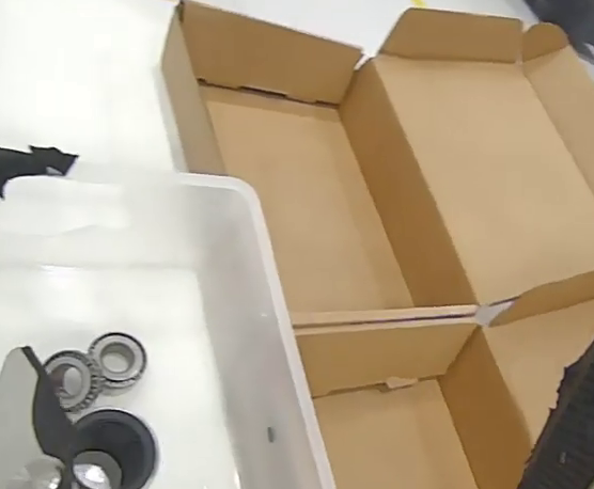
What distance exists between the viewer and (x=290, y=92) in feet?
1.88

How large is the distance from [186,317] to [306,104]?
1.012 feet

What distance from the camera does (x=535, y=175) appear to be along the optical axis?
1.803ft

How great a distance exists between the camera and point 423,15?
57.0 cm

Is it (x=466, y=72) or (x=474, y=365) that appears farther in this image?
(x=466, y=72)

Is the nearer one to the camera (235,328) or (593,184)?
(235,328)

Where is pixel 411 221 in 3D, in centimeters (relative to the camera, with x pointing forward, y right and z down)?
(51.3, 11.0, -2.2)

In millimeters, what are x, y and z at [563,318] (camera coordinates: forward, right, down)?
(422, 225, 62)

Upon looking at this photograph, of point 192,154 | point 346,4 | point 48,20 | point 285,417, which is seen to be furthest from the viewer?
point 346,4

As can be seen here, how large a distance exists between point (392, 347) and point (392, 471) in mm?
100

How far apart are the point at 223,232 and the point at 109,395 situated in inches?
5.33

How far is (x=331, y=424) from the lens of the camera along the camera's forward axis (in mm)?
385

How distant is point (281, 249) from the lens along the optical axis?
45.8cm

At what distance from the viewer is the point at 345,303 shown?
0.46 m

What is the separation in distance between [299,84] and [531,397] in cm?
39.0

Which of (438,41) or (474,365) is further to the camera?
(438,41)

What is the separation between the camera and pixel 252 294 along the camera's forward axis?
1.101 ft

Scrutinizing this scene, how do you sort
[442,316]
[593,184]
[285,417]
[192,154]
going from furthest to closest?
1. [593,184]
2. [192,154]
3. [442,316]
4. [285,417]

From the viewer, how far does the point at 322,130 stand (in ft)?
1.90

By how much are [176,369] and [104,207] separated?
0.12 m

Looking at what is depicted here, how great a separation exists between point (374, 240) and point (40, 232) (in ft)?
1.00

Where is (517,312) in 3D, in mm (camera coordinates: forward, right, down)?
(412, 180, 55)

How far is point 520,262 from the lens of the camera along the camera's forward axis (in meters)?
0.48
